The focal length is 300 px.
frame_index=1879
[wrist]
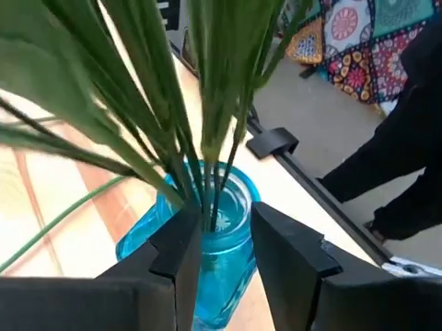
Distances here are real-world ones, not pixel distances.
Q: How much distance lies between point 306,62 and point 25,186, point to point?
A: 211 cm
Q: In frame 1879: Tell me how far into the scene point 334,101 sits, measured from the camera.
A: 191 cm
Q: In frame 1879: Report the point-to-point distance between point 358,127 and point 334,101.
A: 24 cm
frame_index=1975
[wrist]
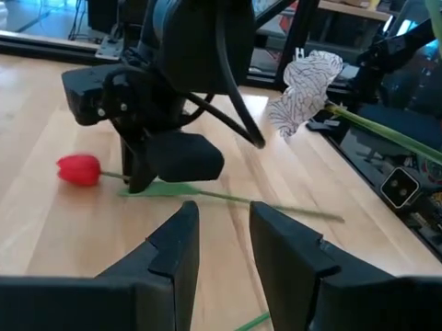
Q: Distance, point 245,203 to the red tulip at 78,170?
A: 19 cm
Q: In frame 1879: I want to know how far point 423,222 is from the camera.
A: 92 cm
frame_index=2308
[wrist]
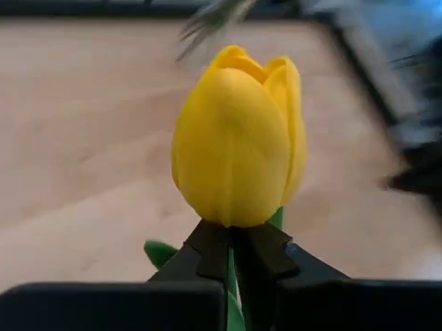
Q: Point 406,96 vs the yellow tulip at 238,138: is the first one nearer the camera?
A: No
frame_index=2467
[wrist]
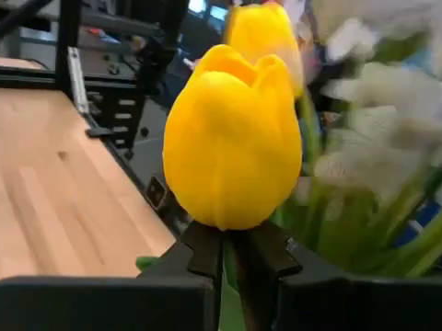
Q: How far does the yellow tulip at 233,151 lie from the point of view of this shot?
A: 8 cm
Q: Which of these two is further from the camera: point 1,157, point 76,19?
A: Point 76,19
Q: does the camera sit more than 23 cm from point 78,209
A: Yes
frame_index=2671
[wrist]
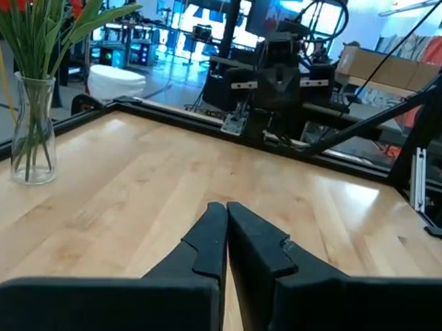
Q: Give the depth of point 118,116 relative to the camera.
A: 73 cm
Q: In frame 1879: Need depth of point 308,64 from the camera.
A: 208 cm
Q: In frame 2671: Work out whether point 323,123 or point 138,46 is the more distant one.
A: Point 138,46
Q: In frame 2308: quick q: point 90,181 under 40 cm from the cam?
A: Yes
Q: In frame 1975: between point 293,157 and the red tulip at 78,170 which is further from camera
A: Point 293,157
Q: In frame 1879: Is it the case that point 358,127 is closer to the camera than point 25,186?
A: No
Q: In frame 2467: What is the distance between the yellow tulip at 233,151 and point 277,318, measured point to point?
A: 4 cm
